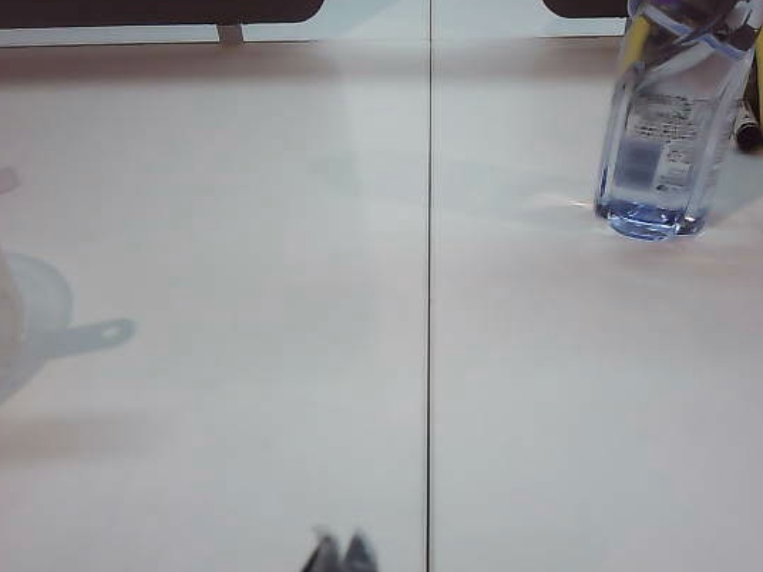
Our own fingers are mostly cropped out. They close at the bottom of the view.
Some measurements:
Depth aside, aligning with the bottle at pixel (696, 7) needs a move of 135mm right and 39mm up.
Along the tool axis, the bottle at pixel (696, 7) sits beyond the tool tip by 260mm.
